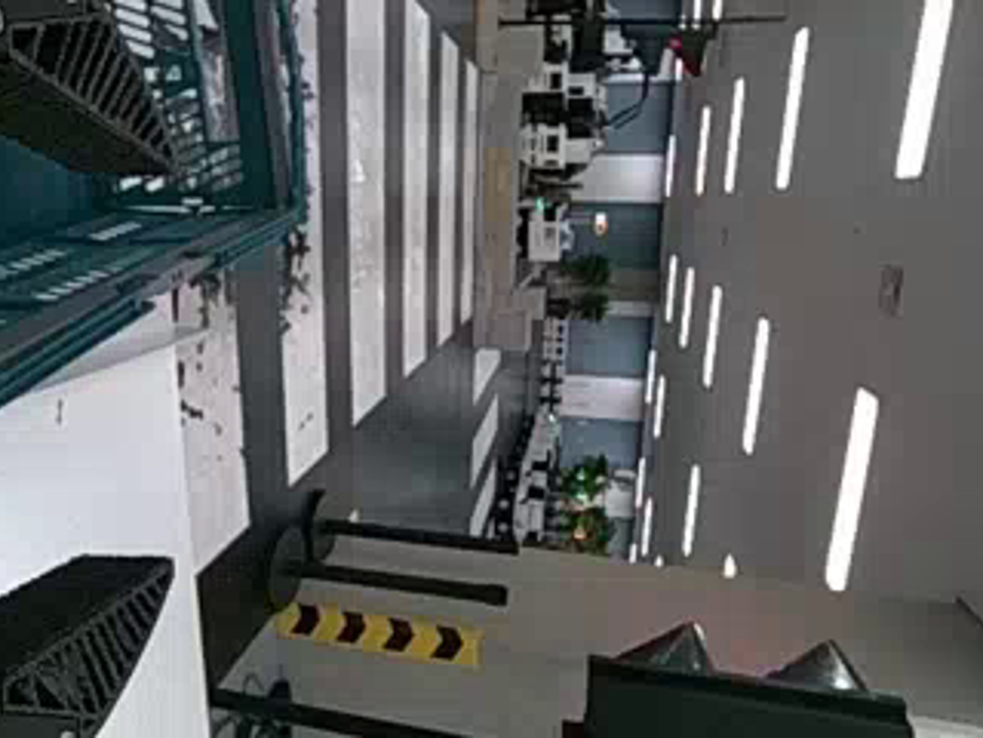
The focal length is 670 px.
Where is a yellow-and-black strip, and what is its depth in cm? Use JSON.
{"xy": [376, 634], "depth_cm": 252.9}
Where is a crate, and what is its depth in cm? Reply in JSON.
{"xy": [29, 250], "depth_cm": 40.1}
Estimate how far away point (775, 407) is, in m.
5.488
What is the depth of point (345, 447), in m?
3.259
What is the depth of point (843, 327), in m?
4.162
